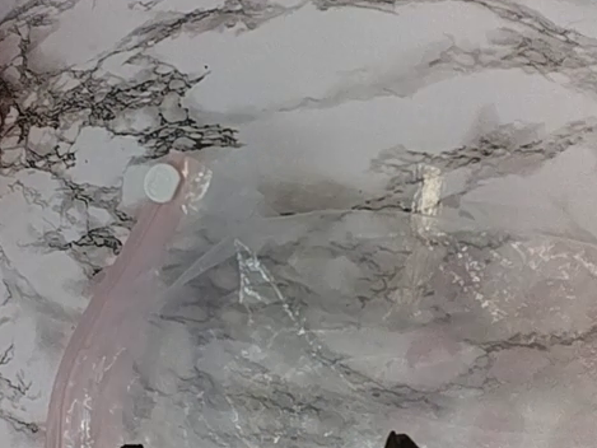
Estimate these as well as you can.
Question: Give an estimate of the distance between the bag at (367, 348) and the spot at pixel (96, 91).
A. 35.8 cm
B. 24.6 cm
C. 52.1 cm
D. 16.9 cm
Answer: B.

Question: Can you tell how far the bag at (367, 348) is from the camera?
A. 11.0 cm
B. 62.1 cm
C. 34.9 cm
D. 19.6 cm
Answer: D.

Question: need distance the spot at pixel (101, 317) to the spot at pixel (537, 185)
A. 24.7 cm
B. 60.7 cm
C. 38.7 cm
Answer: A.

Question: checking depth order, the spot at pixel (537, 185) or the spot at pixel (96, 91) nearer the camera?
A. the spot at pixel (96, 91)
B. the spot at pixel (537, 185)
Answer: B.

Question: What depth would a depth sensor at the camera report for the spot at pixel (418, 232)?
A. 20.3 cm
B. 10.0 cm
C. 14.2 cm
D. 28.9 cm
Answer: A.

